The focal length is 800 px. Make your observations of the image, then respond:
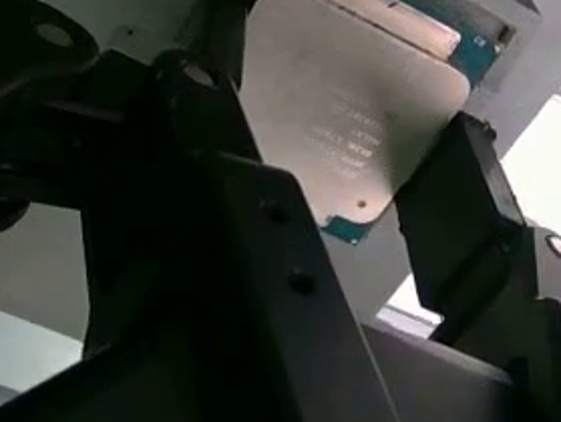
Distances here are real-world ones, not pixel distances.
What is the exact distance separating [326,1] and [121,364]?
82 millimetres

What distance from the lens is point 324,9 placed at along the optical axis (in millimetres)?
137

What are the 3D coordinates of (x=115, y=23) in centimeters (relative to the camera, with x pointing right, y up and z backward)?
(-3.4, 3.8, -16.0)

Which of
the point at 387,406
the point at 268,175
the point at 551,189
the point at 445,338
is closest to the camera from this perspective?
the point at 387,406

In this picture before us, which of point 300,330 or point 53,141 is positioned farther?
point 53,141

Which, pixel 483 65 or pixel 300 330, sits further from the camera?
pixel 483 65

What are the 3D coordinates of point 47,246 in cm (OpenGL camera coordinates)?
(-5.7, -0.8, -19.6)

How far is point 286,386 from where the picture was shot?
69 millimetres

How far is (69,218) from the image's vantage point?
190 millimetres

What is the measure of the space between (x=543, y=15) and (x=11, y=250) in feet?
0.440

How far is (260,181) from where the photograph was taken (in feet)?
0.305

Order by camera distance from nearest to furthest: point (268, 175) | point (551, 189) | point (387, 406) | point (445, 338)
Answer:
1. point (387, 406)
2. point (268, 175)
3. point (445, 338)
4. point (551, 189)

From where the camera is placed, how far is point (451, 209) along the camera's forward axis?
0.470ft

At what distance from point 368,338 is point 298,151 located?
6.9cm

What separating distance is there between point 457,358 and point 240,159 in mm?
35

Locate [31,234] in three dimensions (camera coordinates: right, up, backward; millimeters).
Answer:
(-60, -5, -194)

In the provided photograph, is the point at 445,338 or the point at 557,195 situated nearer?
the point at 445,338

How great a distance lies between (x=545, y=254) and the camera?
0.398 feet

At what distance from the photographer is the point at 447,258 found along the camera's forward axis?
140mm

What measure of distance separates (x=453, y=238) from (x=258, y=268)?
6.8cm

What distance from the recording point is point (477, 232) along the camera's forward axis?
0.134 m

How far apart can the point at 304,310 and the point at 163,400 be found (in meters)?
0.015

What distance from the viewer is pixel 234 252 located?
0.081 m
